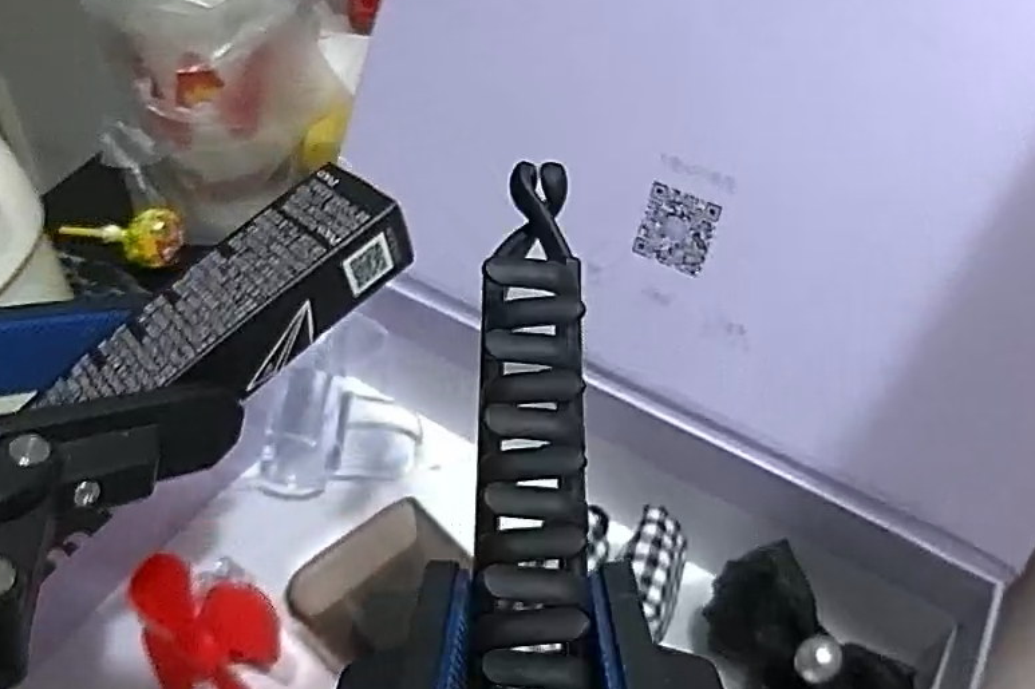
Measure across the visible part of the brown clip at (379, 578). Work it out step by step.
True size ≈ 4.5 cm
Edges: (305, 632), (448, 530)
Size in pixels = √((448 − 305)² + (632 − 530)²) = 176 px
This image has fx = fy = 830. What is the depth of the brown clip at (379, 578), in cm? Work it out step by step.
Depth = focal length × true size / size in pixels = 830 × 4.5 / 176 = 21.2 cm
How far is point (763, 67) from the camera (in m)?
0.18
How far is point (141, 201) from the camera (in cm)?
35.2
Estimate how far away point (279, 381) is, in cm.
25.8
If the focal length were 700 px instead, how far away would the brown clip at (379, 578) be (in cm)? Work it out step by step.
Depth = focal length × true size / size in pixels = 700 × 4.5 / 176 = 17.9 cm
